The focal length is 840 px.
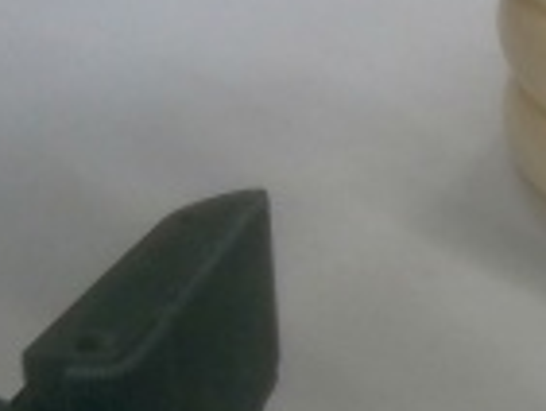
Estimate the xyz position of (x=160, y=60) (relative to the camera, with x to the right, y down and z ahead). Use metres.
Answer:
(-0.041, -0.057, 0.348)

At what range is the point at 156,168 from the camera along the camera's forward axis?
0.298 m

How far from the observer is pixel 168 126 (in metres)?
0.314

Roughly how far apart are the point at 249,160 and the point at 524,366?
0.123m

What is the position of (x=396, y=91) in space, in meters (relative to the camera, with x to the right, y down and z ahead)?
(0.045, -0.041, 0.302)

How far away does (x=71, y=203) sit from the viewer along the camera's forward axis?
0.293 metres

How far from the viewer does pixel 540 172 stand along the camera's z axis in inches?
9.07

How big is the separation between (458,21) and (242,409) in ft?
0.874

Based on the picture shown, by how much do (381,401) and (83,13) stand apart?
243mm

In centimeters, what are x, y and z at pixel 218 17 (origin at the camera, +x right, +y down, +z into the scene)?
(-2.0, -7.8, 36.4)

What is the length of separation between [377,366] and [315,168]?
83mm

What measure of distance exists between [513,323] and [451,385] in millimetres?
25

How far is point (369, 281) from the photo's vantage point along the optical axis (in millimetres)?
239

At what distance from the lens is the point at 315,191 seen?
27.2 centimetres

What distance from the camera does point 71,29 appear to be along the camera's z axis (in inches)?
14.84

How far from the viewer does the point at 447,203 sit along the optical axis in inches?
10.02

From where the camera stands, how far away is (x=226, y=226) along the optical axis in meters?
0.091

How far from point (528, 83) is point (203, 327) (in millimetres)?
158
